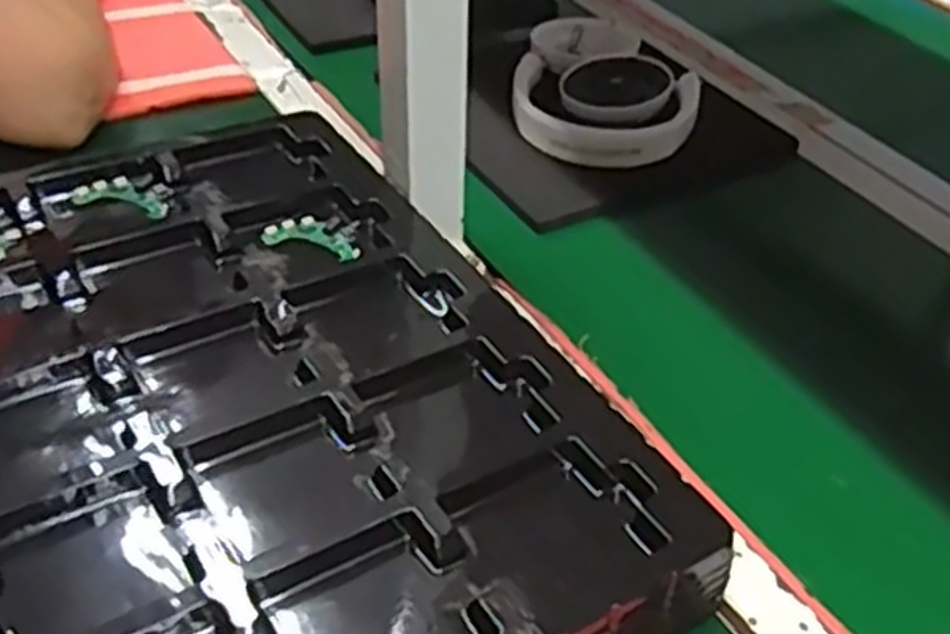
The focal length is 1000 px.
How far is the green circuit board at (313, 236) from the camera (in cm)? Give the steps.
Endpoints: (261, 231), (362, 252)
Real size ≈ 6.3 cm
Apparent size = √((362 - 261)² + (252 - 231)²) = 103 px
Depth = focal length × real size / apparent size = 1000 × 6.3 / 103 = 61.2 cm
